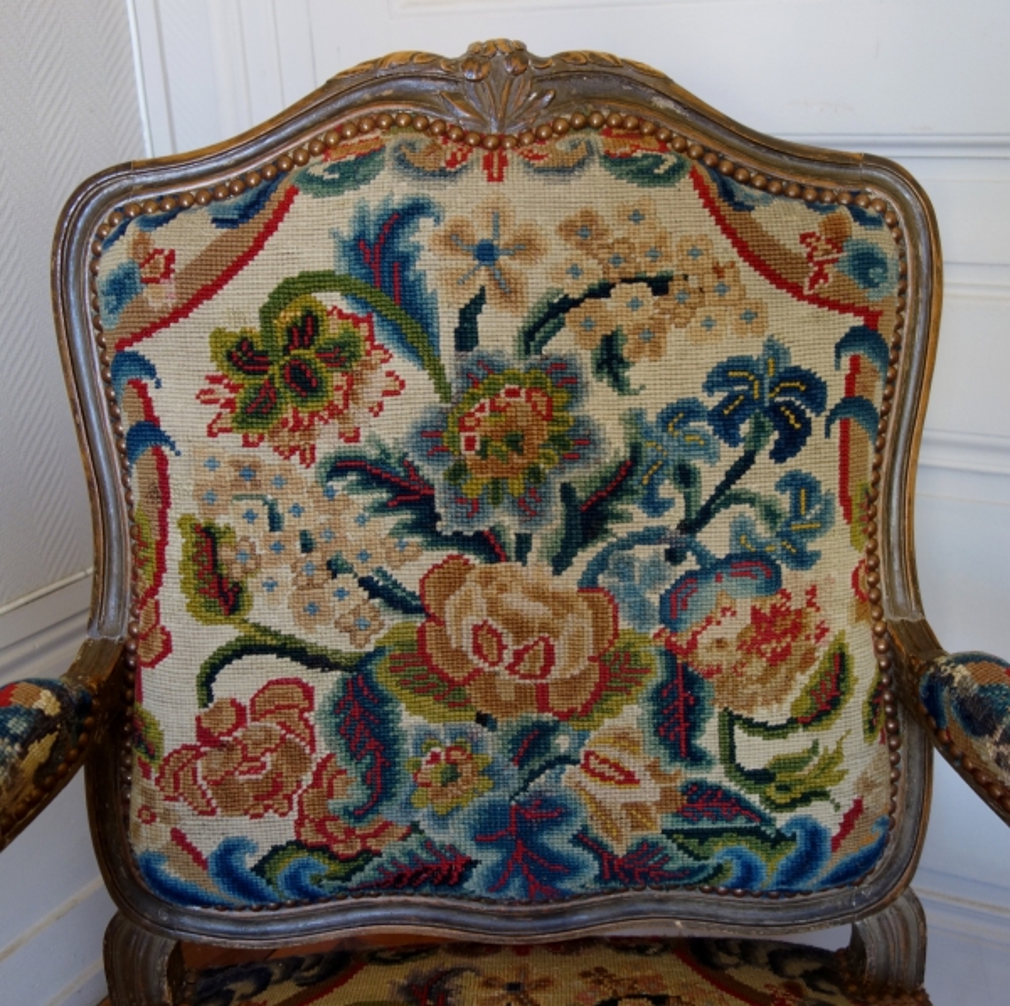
> Q: distance between the spot at pixel x=901, y=695 and the carved shell ornament at x=497, y=79 (cm)? Leave out the unit.
49
> Compute the depth of the carved shell ornament in camera coordinates. [cm] Leave out the unit.
102
> From where the camera stands, is the spot at pixel x=0, y=623 or the spot at pixel x=595, y=804 closer?
spot at pixel x=595, y=804
> What's the range from the camera to the spot at pixel x=901, y=695 (cm)? Leave out the unit.
107
> How far away does the spot at pixel x=504, y=194 sit from the point where this was shot (cm)? Leave out the unit.
102
> Estimate how far the spot at pixel x=504, y=194 lies from the spot at pixel x=595, y=804 in the physical scene. [cm] Leave out the unit.
41
